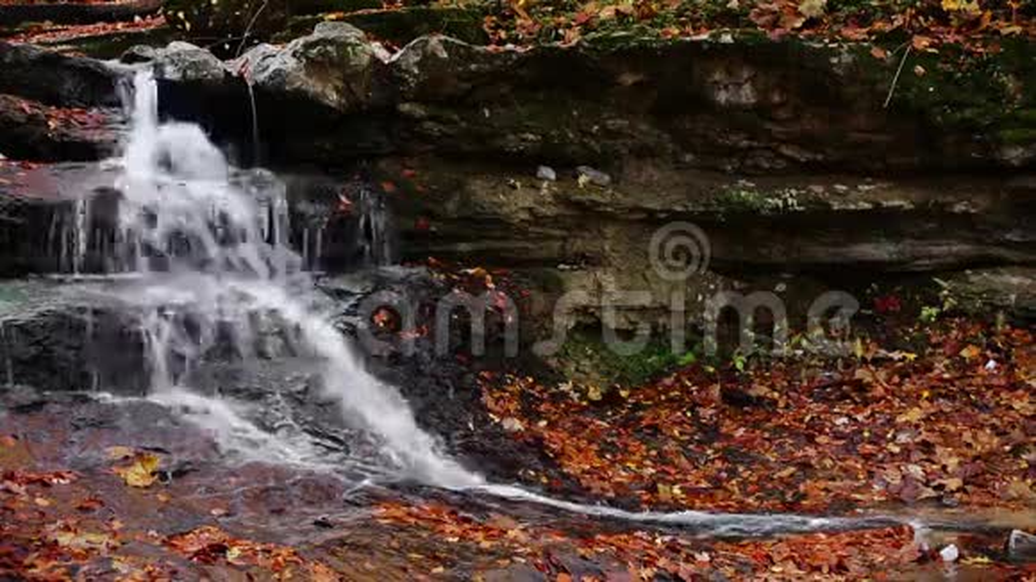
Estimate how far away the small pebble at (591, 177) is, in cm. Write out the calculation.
Opposite edges: (576, 178), (611, 177)
Real span ≈ 37.8 cm
Span in the image = √((611 − 576)² + (178 − 177)²) = 35 px
Focal length ≈ 870 px
Depth = focal length × real span / span in the image = 870 × 37.8 / 35 = 939.6 cm
